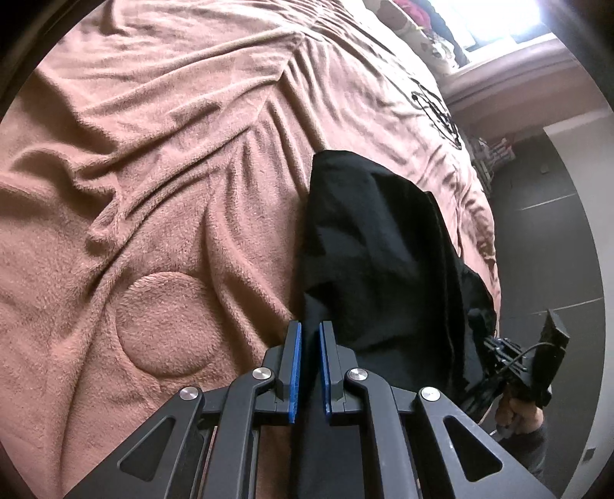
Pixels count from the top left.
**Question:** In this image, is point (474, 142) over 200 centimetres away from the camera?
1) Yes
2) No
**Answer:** 2)

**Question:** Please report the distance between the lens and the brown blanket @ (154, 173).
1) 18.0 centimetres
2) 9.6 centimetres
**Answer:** 2)

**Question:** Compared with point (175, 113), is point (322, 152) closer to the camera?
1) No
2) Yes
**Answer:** 1)

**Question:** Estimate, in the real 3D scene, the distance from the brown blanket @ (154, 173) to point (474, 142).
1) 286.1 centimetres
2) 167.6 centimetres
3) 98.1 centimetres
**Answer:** 2)

